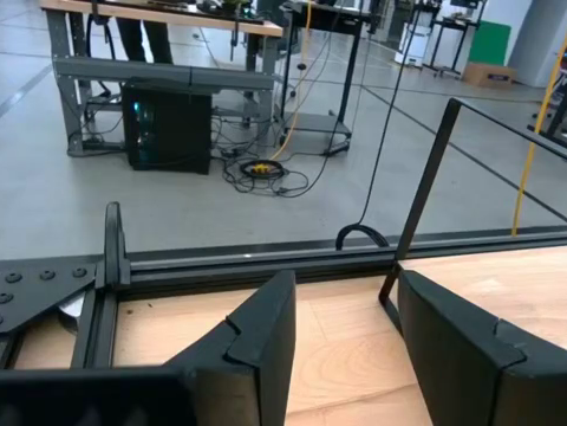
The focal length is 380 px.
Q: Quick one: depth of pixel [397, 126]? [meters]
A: Roughly 3.839 meters.
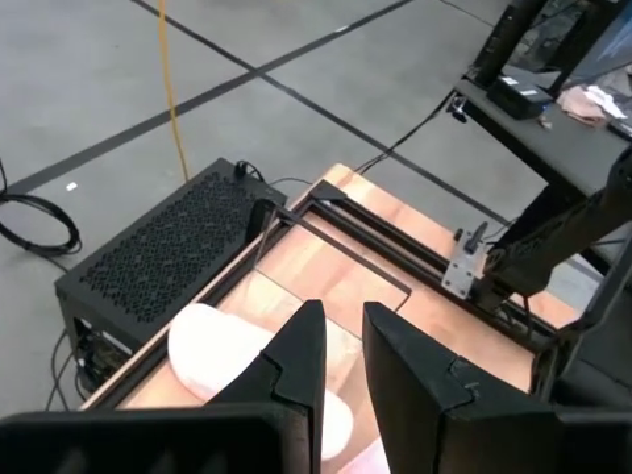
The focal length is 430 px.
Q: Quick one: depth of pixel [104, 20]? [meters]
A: Roughly 2.770 meters.
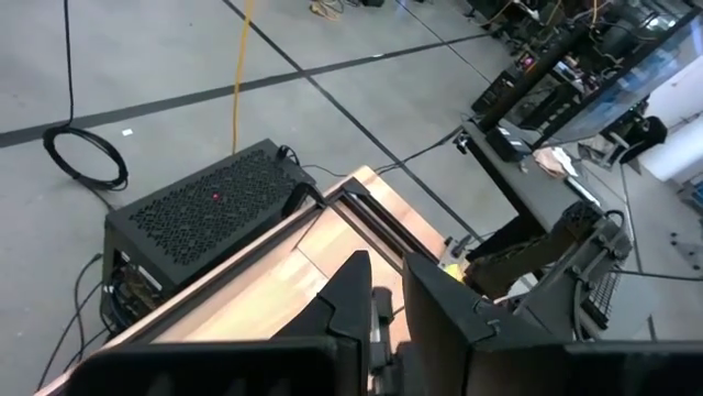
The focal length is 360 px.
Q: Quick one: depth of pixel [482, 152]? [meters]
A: Roughly 1.122 meters.
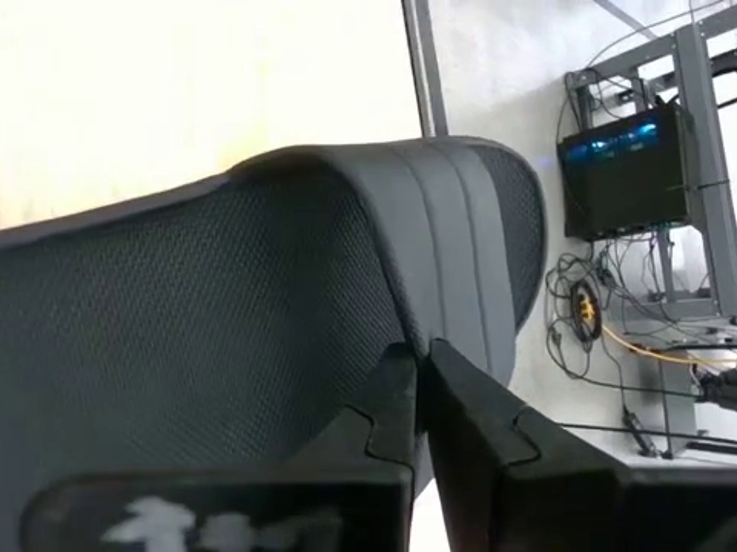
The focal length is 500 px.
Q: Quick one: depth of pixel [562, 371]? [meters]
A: Roughly 2.067 meters.
